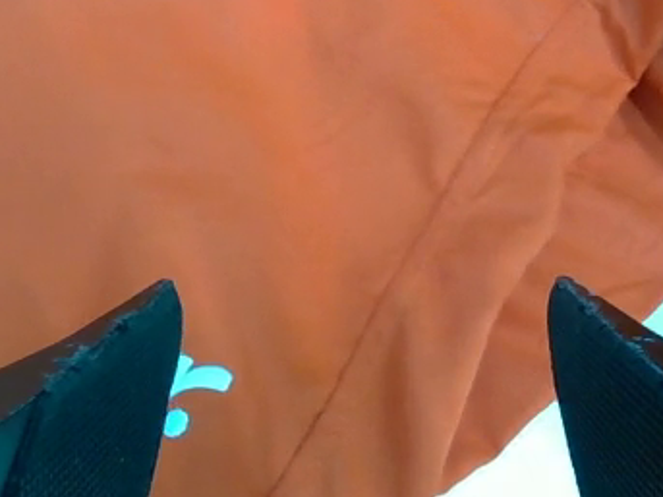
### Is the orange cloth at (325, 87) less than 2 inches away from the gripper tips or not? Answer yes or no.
No

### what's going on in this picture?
A gripper is close over a piece of wrinkled orange fabric with a seam or fold line running diagonally across it.

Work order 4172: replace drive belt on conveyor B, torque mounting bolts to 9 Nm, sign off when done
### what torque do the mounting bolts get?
9 Nm

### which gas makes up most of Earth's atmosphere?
Nitrogen

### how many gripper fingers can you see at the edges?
Two

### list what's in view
An orange cloth with a light blue printed mark, a pale surface under it, and the dark fingers of the gripper.

